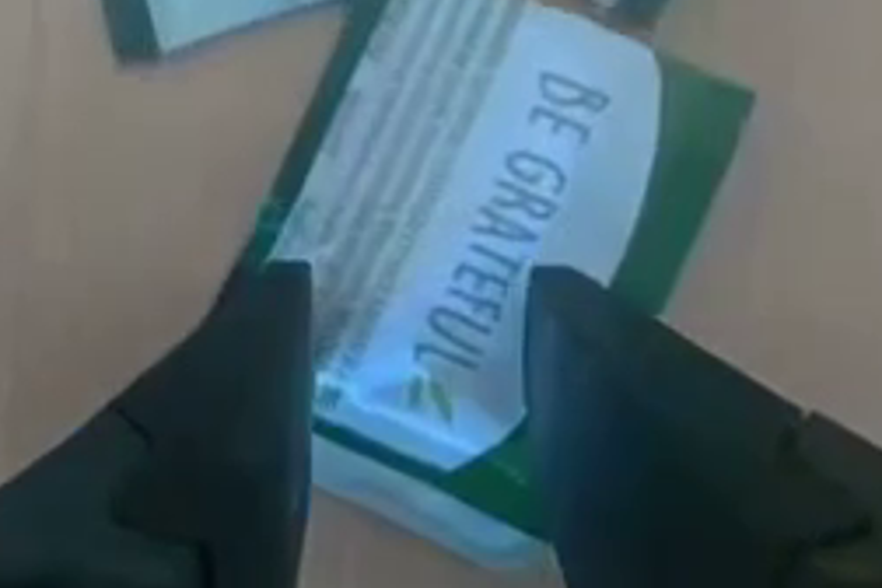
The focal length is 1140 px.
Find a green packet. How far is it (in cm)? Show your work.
Pixel: (516, 145)
Edges: (345, 495), (574, 18)
Size in the image = √((574 − 345)² + (495 − 18)²) = 529 px
Real size ≈ 5.3 cm
Distance from the camera = focal length × real size / size in the image = 1140 × 5.3 / 529 = 11.4 cm
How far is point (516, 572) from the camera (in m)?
0.110
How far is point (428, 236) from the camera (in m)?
0.113
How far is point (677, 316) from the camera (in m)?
0.114
